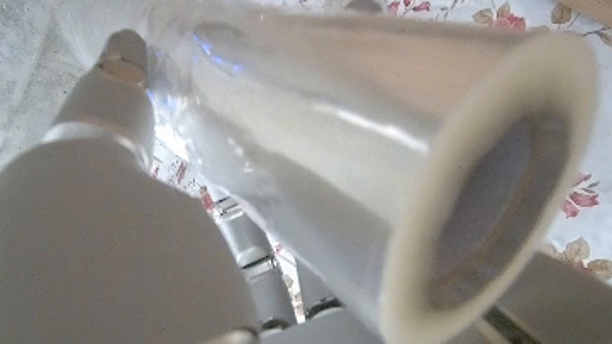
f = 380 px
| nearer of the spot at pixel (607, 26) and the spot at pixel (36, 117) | the spot at pixel (607, 26) |
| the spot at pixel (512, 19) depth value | 50.7 centimeters |
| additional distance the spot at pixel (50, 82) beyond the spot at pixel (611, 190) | 46.8 centimeters |
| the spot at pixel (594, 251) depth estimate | 40.9 centimeters |
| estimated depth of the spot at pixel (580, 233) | 41.9 centimeters |
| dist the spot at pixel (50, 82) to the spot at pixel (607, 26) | 103.1 centimeters |
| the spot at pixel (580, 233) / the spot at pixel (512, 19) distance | 24.7 centimeters |
